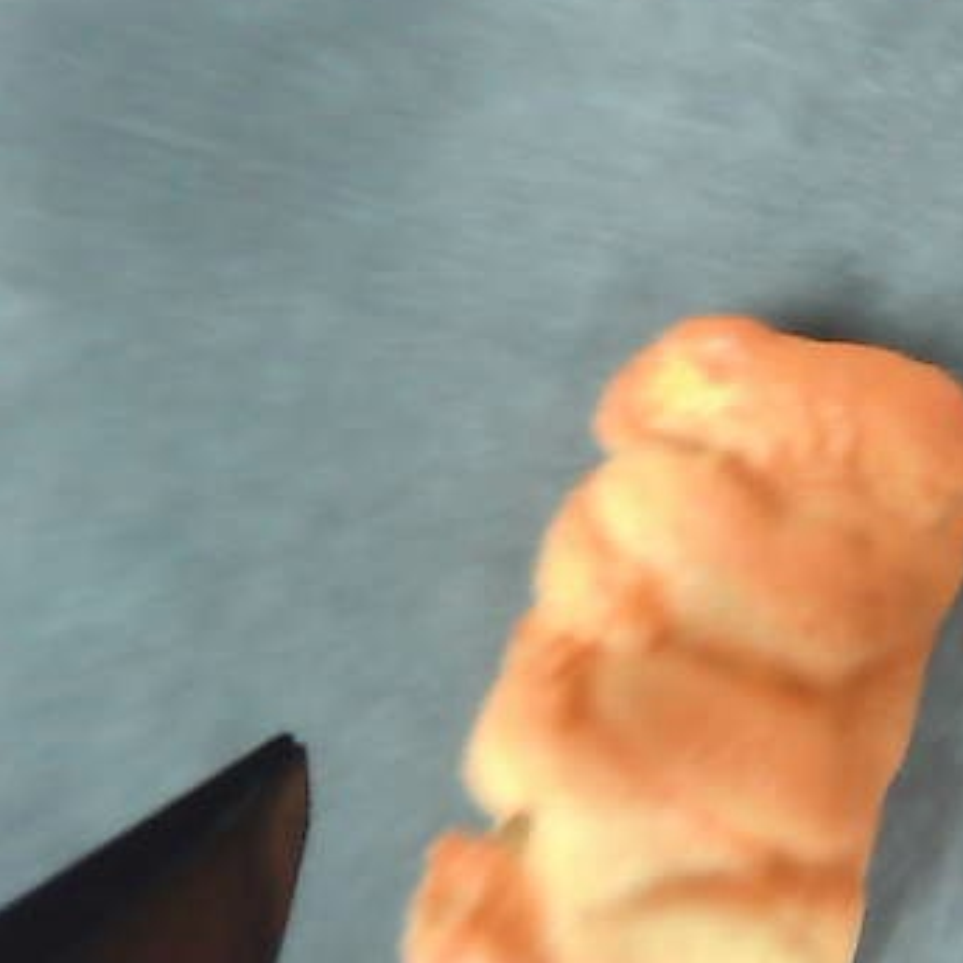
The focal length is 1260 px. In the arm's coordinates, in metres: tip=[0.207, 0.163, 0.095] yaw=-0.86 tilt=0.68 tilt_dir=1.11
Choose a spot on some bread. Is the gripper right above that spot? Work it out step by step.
Bread: pixel (704, 729)
Spot straight below the gripper: (734, 776)
Offset right in the image ≈ -0.004 m
Offset up in the image ≈ 0.006 m
Image right, in the arm's axes = (cos(yaw), sin(yaw)) = (cos(-0.86), sin(-0.86)) = (0.652, -0.758)
Image up, in the arm's axes = (-sin(yaw), cos(yaw)) = (0.758, 0.652)
Move = offset right * image right + offset up * image up = -0.004 * (0.652, -0.758) + 0.006 * (0.758, 0.652) = (0.002, 0.007) m
New position = tip + move = (0.207, 0.163) + (0.002, 0.007) = (0.209, 0.170) m
Distance to move = sqrt(0.002^2 + 0.007^2) = 0.007 m
Lined up (within 0.02 m)? 0.007 < 0.02, so yes
